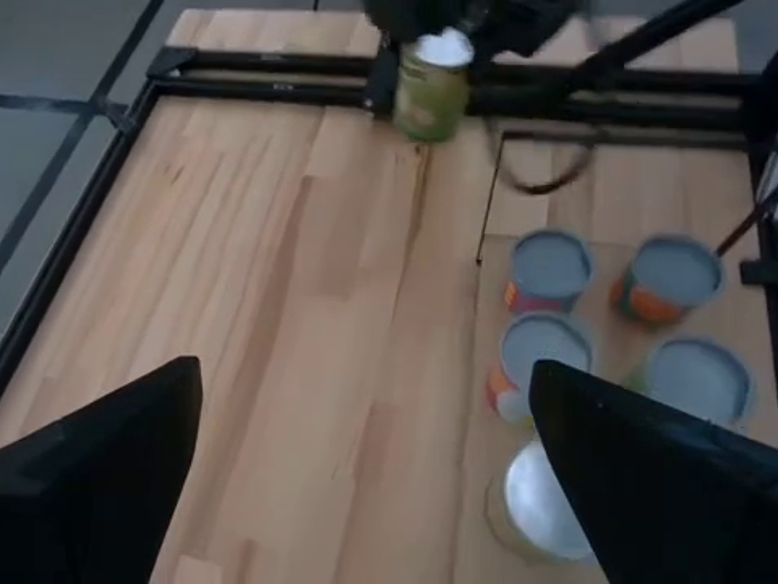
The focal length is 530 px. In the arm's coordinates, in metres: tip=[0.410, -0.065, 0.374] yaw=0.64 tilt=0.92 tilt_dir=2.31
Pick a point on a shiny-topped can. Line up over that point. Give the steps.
Shiny-topped can: at (673, 278)
Where the gripper would land: (399, 565)
Error right in the image ≈ 0.226 m
Error up in the image ≈ 0.187 m
Image right, in the arm's axes = (cos(yaw), sin(yaw)) = (cos(0.64), sin(0.64)) = (0.802, 0.597)
Image up, in the arm's axes = (-sin(yaw), cos(yaw)) = (-0.597, 0.802)
Move = error right * image right + error up * image up = 0.226 * (0.802, 0.597) + 0.187 * (-0.597, 0.802) = (0.070, 0.285) m
Goal = tip + move = (0.410, -0.065) + (0.070, 0.285) = (0.480, 0.220) m
Distance to move = sqrt(0.070^2 + 0.285^2) = 0.293 m
Lined up already (within 0.02 m)? 0.293 >= 0.02, so no
